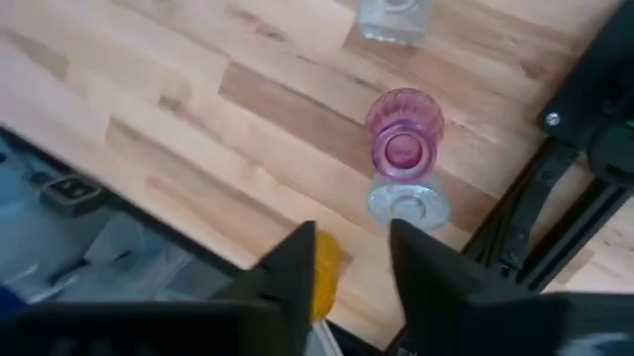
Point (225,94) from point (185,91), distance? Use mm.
Approx. 48 millimeters
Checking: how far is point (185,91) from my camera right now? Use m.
Approx. 0.353 meters
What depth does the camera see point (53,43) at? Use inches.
Approx. 14.8 inches
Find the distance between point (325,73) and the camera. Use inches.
Approx. 12.3 inches
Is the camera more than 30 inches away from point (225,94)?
No
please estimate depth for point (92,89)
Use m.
Approx. 0.381 meters
